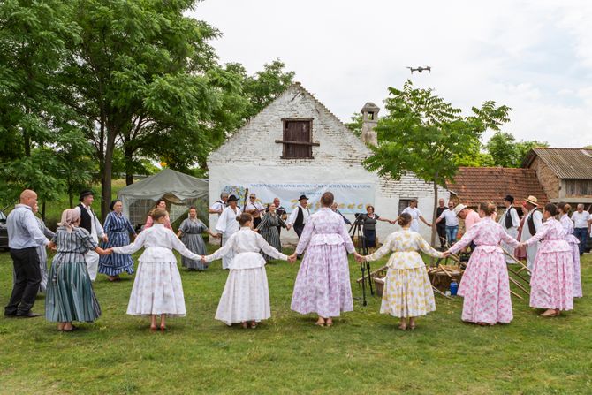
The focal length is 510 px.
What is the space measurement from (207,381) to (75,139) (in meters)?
13.4

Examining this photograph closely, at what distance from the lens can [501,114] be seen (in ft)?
41.0

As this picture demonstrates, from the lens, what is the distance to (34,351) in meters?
6.10

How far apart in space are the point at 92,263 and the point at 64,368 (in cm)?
541

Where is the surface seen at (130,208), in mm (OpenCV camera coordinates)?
(-6512, 451, 19969)

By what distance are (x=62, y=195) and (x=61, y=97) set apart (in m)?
4.94

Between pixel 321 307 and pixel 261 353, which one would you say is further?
pixel 321 307

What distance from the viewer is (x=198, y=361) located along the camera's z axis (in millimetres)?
5637

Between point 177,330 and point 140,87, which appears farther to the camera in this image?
point 140,87

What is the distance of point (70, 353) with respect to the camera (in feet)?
19.6

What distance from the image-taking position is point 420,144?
495 inches

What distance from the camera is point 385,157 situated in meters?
13.2

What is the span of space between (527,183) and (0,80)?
933 inches

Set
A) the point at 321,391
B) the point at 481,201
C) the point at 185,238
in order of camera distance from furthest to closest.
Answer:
the point at 481,201, the point at 185,238, the point at 321,391

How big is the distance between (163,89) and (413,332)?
12.9 metres

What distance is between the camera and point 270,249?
752 centimetres

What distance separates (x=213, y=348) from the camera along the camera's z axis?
6184 mm

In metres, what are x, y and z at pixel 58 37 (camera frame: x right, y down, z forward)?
(-7.68, -5.17, 16.44)

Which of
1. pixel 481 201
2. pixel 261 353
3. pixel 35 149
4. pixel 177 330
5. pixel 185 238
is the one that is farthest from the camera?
pixel 481 201

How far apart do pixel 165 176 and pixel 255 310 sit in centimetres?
1398

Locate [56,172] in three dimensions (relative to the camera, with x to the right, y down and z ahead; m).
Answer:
(-7.61, -0.79, 16.12)

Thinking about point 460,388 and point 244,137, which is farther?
point 244,137

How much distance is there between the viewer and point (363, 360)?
19.0 feet
